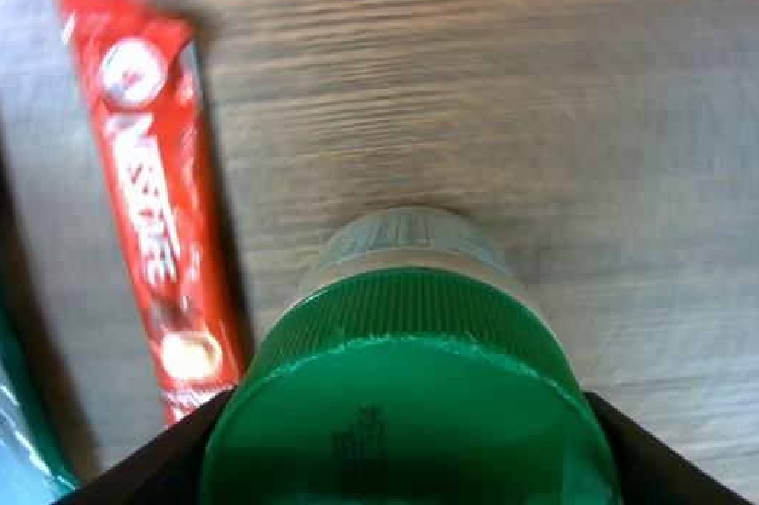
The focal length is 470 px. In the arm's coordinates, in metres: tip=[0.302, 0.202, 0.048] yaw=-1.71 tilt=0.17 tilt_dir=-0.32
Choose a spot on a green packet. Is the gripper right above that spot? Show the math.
Green packet: pixel (7, 466)
Spot straight below the gripper: (406, 415)
Offset right in the image ≈ -0.131 m
Offset up in the image ≈ -0.055 m
Image right, in the arm's axes = (cos(yaw), sin(yaw)) = (cos(-1.71), sin(-1.71)) = (-0.139, -0.990)
Image up, in the arm's axes = (-sin(yaw), cos(yaw)) = (0.990, -0.139)
Move = offset right × image right + offset up × image up = -0.131 × (-0.139, -0.990) + (-0.055) × (0.990, -0.139) = (-0.036, 0.137) m
Target = tip + move = (0.302, 0.202) + (-0.036, 0.137) = (0.266, 0.339) m
Length of the move = √((-0.036)² + 0.137²) = 0.142 m
Lined up (within 0.02 m)? 0.142 ≥ 0.02, so no
